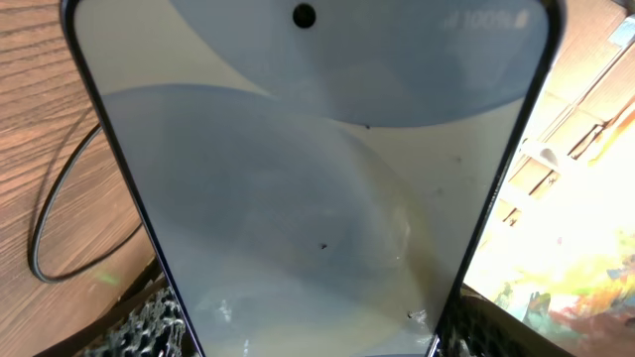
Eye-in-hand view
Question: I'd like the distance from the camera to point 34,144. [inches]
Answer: 8.1 in

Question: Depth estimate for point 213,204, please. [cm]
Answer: 6.9 cm

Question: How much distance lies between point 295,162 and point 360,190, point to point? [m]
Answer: 0.015 m

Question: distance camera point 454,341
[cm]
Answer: 8.6 cm

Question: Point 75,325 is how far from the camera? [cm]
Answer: 38.1 cm

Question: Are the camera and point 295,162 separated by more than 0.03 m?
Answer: yes

